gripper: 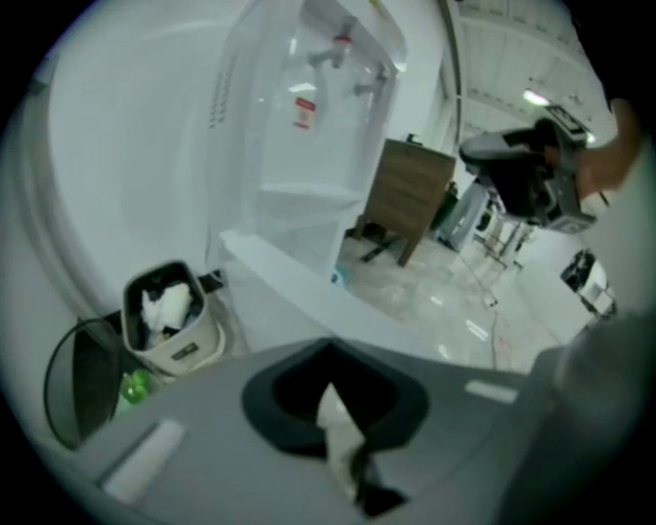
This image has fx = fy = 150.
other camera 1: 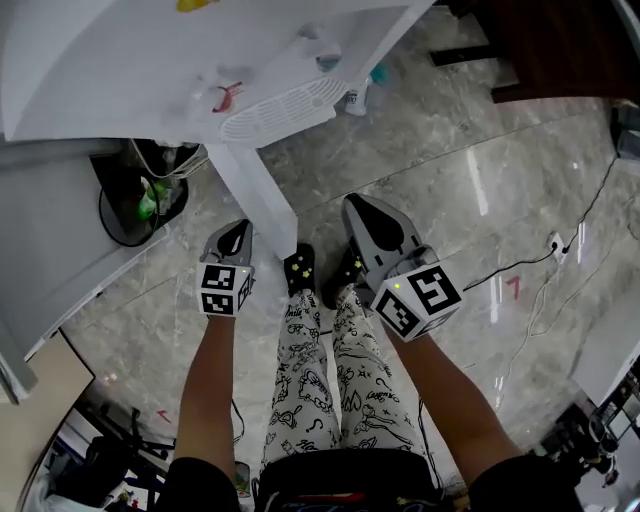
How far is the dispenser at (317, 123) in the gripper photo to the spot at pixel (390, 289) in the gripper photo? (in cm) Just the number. 78.4
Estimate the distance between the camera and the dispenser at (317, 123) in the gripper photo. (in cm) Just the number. 18.6
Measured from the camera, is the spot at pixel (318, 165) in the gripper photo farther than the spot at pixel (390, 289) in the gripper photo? no
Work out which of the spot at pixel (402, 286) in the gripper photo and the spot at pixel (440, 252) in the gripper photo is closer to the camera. spot at pixel (402, 286) in the gripper photo
